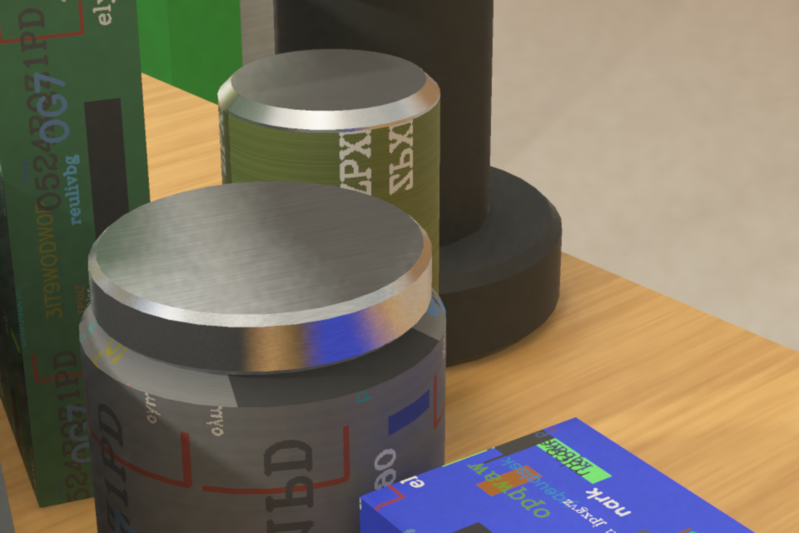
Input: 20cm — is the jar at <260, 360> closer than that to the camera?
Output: Nope.
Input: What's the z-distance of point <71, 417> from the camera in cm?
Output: 49.7cm.
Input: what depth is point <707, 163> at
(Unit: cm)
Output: 276.7cm.
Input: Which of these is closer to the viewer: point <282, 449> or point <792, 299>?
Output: Point <282, 449>.
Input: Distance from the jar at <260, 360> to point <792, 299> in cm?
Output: 201.8cm.
